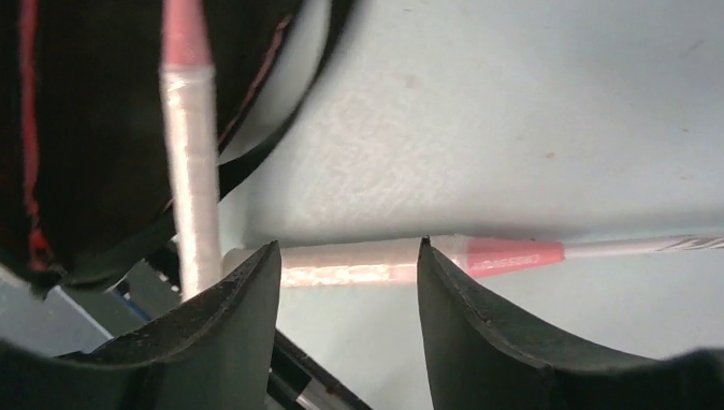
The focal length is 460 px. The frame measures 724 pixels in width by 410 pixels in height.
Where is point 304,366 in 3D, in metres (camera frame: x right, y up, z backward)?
(-0.044, -0.124, -0.354)

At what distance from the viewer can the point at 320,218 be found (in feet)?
0.942

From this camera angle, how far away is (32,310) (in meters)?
0.485

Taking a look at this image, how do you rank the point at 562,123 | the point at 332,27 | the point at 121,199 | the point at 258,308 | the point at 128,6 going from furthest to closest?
1. the point at 121,199
2. the point at 128,6
3. the point at 332,27
4. the point at 562,123
5. the point at 258,308

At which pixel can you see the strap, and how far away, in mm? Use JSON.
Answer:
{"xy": [332, 40], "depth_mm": 238}

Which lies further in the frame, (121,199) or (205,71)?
(121,199)

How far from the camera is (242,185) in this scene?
0.302 m

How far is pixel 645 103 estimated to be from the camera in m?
0.196

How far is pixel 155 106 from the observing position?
28.5cm

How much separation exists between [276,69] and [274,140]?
0.042m

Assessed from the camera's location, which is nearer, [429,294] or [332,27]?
[429,294]

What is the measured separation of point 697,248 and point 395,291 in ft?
0.509

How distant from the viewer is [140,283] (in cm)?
38.9

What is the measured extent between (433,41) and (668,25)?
0.311ft

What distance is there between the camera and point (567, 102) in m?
0.207

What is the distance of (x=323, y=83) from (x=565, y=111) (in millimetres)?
122

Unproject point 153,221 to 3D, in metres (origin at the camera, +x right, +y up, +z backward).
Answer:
(-0.143, -0.011, -0.313)

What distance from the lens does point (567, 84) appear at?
0.204 metres
